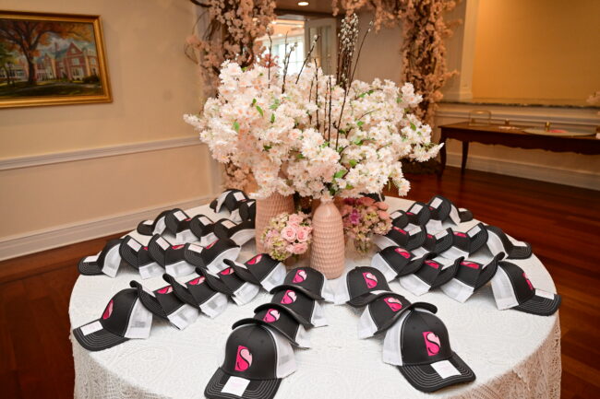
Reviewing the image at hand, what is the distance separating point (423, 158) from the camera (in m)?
1.39

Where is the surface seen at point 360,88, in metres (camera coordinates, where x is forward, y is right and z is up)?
(1.42, 0.22, 0.40)

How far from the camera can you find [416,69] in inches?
218

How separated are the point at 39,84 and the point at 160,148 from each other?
1.07 m

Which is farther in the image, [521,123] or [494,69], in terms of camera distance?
[494,69]

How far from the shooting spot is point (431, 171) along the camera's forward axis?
18.2ft

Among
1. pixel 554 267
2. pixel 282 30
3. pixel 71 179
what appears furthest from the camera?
pixel 282 30

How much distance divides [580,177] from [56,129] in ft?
18.1

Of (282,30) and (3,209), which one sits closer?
(3,209)

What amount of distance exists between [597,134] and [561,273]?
2.08 m

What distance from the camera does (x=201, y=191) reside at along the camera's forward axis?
13.7 ft

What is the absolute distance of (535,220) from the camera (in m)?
3.65

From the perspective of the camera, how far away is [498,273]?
115 cm

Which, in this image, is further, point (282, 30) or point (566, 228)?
point (282, 30)

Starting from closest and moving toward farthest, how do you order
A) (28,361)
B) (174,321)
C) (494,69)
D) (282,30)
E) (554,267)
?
(174,321) < (28,361) < (554,267) < (494,69) < (282,30)

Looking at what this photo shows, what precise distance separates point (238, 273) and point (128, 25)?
3.03 metres

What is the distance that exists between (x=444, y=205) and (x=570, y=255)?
1897 millimetres

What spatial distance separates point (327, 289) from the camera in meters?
1.21

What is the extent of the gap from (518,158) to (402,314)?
16.9ft

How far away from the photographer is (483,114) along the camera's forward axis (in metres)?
5.50

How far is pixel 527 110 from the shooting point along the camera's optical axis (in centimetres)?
504

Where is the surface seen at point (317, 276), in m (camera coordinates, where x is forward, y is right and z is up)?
(1.22, 0.05, -0.24)

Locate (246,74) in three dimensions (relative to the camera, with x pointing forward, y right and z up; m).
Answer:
(1.14, -0.15, 0.36)
